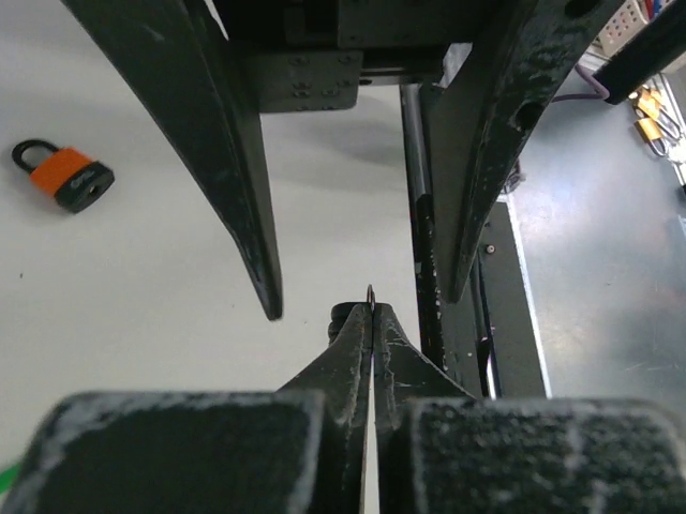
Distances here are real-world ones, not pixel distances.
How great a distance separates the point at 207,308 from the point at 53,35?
302 millimetres

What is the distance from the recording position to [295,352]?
1.332ft

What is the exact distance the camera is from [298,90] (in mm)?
158

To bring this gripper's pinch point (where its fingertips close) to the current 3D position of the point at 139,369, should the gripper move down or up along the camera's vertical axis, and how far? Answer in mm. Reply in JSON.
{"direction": "down", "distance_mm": 68}

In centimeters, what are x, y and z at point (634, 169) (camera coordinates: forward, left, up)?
(69.0, -46.0, 13.8)

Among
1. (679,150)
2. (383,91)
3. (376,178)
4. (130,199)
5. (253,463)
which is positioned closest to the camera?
(253,463)

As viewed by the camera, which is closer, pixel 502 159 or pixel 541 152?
pixel 502 159

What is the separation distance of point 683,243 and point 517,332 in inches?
15.12

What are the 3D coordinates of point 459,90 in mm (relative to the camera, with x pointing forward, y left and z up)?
(142, -37, 52)

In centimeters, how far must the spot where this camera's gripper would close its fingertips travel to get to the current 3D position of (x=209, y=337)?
27.1

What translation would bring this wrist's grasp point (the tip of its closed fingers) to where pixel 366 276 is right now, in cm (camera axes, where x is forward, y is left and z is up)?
(31.1, -1.4, -0.2)

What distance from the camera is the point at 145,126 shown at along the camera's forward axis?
44.5 centimetres

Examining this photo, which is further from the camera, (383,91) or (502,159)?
(383,91)

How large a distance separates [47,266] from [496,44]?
37.6cm

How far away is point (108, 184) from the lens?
40.5 centimetres

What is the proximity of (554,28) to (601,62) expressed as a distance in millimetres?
838

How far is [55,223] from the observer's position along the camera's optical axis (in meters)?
0.386

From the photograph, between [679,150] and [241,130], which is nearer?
[241,130]

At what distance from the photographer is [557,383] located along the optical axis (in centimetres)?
47.9

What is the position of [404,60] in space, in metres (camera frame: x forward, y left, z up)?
(0.158, -0.022, 0.068)

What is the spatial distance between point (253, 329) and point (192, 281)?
66mm

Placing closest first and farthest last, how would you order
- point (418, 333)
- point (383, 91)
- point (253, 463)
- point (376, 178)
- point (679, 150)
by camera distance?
point (253, 463) → point (418, 333) → point (376, 178) → point (383, 91) → point (679, 150)

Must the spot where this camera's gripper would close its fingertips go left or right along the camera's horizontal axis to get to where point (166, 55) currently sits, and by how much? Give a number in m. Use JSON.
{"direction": "left", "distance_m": 0.046}

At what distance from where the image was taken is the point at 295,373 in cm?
39.9

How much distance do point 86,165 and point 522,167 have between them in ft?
1.631

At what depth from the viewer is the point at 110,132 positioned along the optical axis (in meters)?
0.433

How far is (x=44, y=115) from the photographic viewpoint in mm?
419
